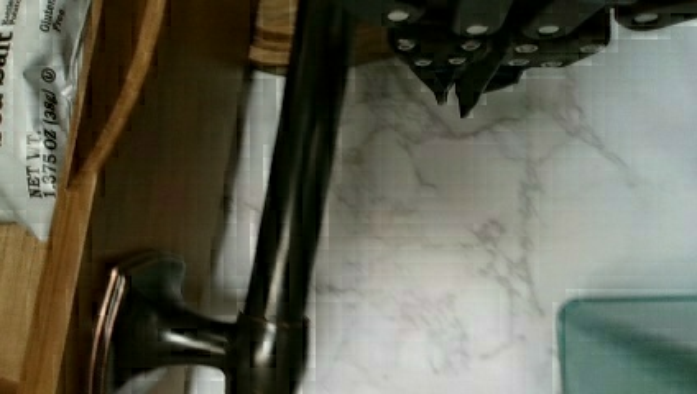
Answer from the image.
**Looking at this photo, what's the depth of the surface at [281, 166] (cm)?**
approximately 17.4 cm

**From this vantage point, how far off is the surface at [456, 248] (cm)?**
approximately 24.6 cm

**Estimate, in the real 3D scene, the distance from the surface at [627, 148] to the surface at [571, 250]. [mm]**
approximately 54 mm

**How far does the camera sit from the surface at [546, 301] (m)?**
approximately 0.238 m

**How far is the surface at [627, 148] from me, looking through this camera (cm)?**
approximately 23.8 cm

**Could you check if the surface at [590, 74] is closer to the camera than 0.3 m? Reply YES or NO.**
YES

